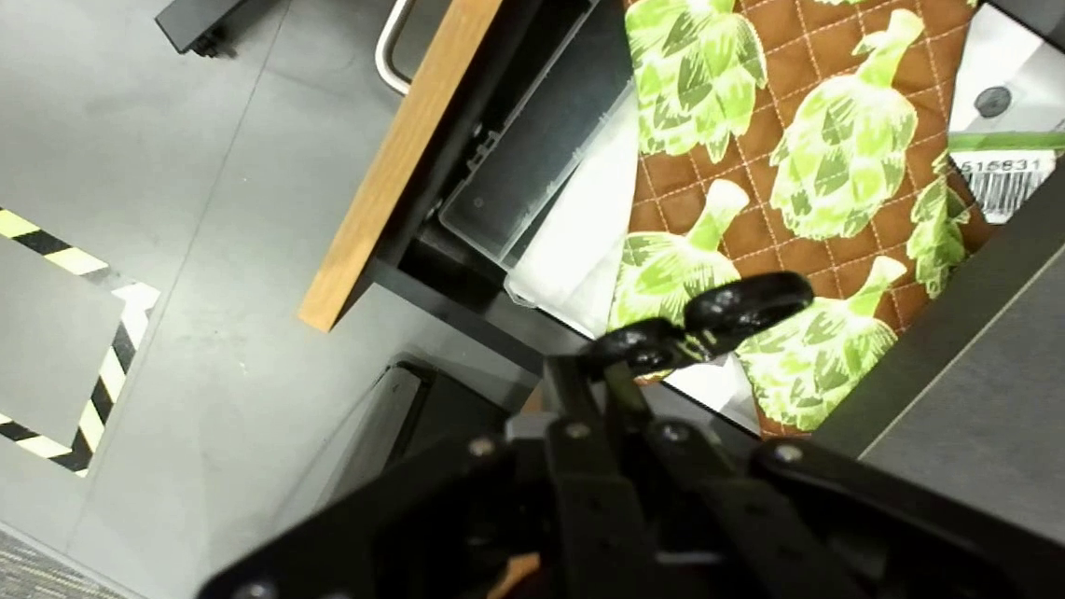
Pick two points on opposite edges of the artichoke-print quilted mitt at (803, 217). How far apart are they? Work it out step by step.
Physical size ≈ 17.8 cm
Edge pixels: (630, 217), (980, 217)
Size in pixels = 980 - 630 = 350 px
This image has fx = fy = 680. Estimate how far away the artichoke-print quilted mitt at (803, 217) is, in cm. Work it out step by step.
Depth = focal length × physical size / size in pixels = 680 × 17.8 / 350 = 34.6 cm
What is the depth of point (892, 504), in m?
0.107
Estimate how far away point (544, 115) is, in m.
0.368
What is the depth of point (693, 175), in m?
0.327
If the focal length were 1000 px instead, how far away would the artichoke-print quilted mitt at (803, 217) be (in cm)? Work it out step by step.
Depth = focal length × physical size / size in pixels = 1000 × 17.8 / 350 = 50.9 cm
